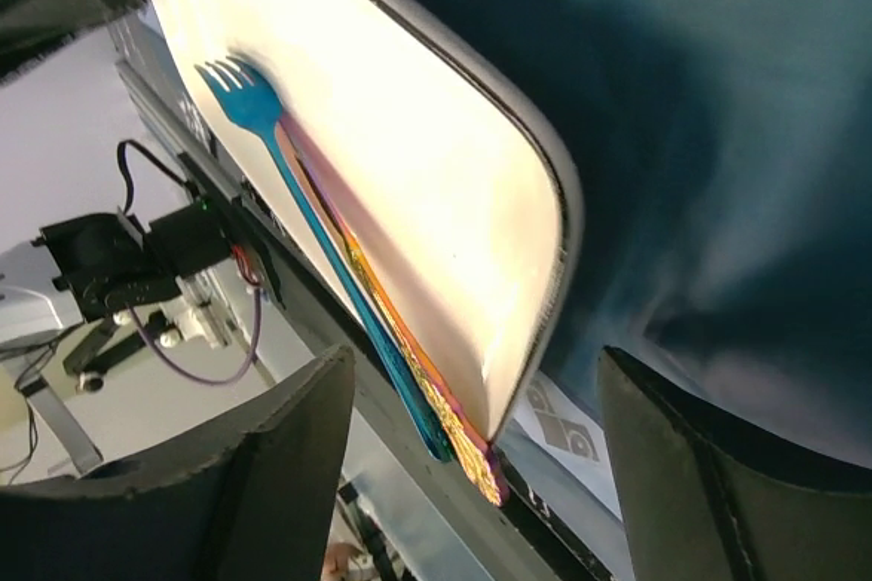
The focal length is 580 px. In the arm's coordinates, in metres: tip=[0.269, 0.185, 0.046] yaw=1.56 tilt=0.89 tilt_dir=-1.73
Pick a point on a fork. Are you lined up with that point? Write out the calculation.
Fork: pixel (242, 91)
Spot straight below the gripper: (578, 291)
Offset right in the picture: about -0.172 m
Offset up in the picture: about 0.008 m
Picture right, in the arm's axes = (cos(yaw), sin(yaw)) = (cos(1.56), sin(1.56)) = (0.011, 1.000)
Picture up, in the arm's axes = (-sin(yaw), cos(yaw)) = (-1.000, 0.011)
Move = offset right * picture right + offset up * picture up = -0.172 * (0.011, 1.000) + 0.008 * (-1.000, 0.011) = (-0.010, -0.172) m
New position = tip + move = (0.269, 0.185) + (-0.010, -0.172) = (0.259, 0.013) m
Length of the move = sqrt((-0.010)^2 + (-0.172)^2) = 0.172 m
Lined up (within 0.02 m)? 0.172 >= 0.02, so no
